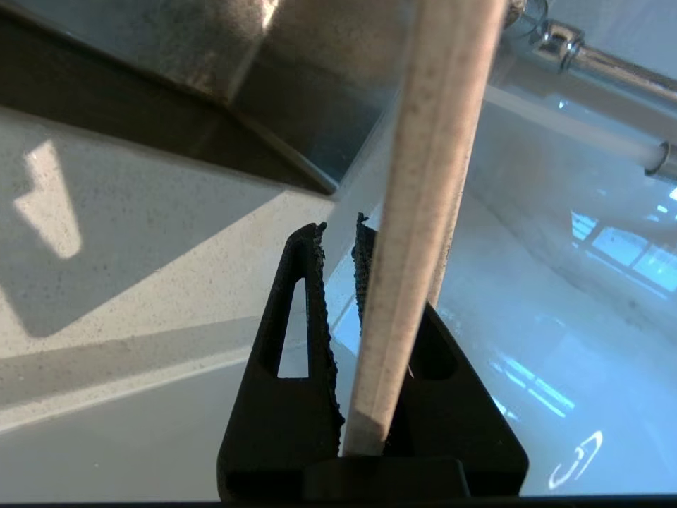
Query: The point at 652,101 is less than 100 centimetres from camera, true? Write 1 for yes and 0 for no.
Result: 1
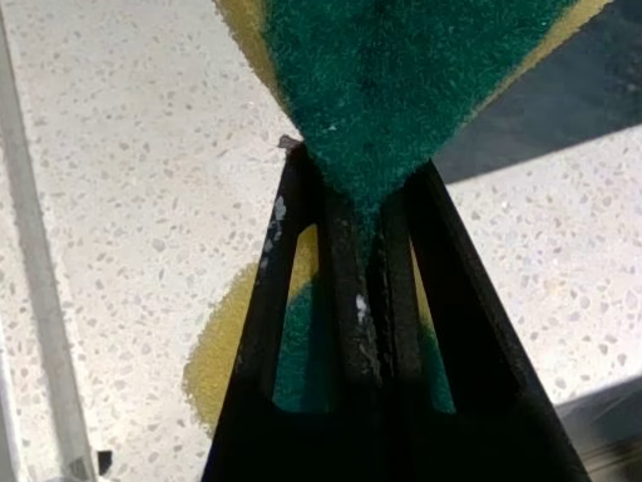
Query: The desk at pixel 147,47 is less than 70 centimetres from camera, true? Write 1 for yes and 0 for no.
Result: 1
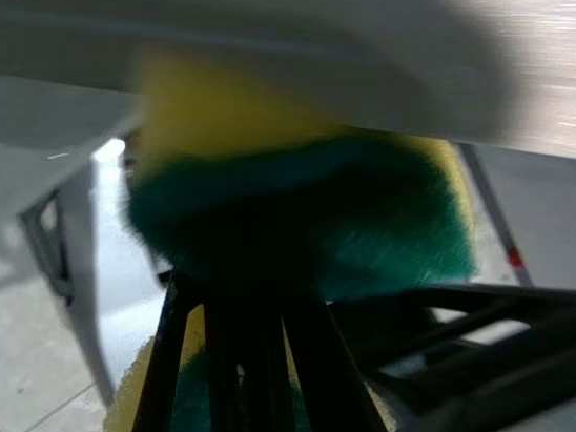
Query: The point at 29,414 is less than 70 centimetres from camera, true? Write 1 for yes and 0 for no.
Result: 0
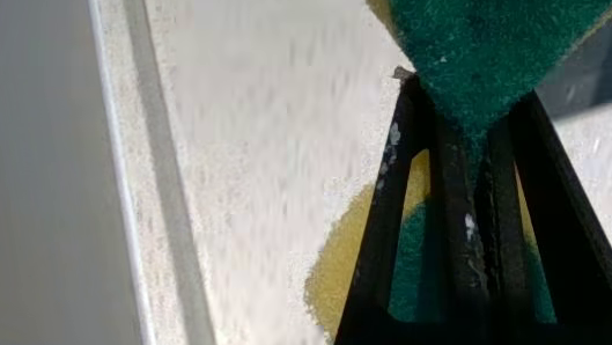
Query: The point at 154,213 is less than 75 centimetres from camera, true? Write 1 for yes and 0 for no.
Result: 1
